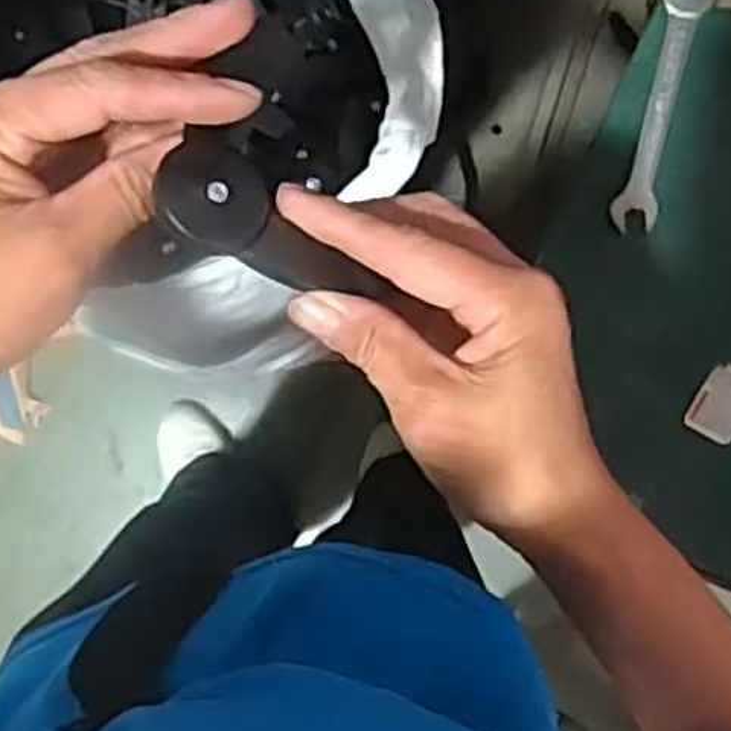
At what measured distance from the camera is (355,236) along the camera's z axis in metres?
0.30

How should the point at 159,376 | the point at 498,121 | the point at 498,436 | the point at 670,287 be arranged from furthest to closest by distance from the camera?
the point at 159,376 → the point at 498,121 → the point at 670,287 → the point at 498,436

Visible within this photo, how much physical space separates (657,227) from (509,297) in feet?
0.86

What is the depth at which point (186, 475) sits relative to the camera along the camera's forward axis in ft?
4.22

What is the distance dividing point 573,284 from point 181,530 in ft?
2.81

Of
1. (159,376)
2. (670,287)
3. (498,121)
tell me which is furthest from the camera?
(159,376)

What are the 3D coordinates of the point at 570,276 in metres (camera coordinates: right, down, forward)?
(0.115, -0.050, 0.533)

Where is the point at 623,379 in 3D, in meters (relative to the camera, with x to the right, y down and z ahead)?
(0.146, 0.008, 0.536)

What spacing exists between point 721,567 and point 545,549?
0.939 feet

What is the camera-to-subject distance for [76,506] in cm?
135.7

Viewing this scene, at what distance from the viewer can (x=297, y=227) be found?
30.1cm

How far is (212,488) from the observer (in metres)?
1.27

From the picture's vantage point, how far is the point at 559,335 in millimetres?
282

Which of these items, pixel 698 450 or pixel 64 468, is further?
pixel 64 468

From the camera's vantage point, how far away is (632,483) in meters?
0.54

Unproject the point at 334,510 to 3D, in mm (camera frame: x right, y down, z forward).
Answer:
(-40, 187, 1222)

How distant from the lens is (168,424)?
1.32 metres

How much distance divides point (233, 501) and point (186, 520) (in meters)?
0.07

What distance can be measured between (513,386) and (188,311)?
0.51 metres

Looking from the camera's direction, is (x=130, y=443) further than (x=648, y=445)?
Yes

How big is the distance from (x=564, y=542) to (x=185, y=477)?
1.04 metres

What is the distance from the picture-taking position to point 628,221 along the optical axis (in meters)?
0.52

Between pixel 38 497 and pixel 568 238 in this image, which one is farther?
pixel 38 497
